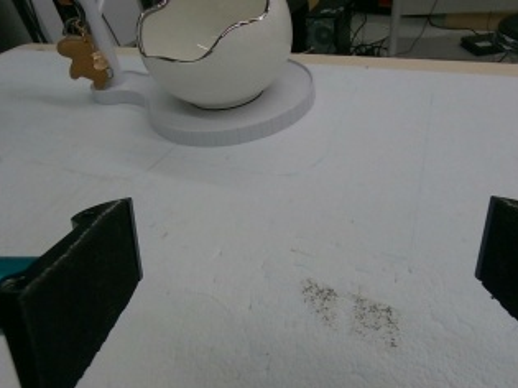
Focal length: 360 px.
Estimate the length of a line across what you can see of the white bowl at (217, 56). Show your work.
Real size ≈ 12.4 cm
Edges: (142, 54), (288, 54)
Size in pixels = 288 - 142 = 146 px
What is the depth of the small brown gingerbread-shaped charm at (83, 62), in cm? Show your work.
Real size ≈ 3.8 cm
Edges: (69, 70), (101, 54)
Size in pixels = √((101 - 69)² + (70 - 54)²) = 36 px
Distance from the camera = focal length · real size / size in pixels = 360 · 3.8 / 36 = 38.0 cm
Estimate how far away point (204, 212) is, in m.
0.244
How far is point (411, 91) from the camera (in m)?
0.338
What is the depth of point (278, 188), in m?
0.255
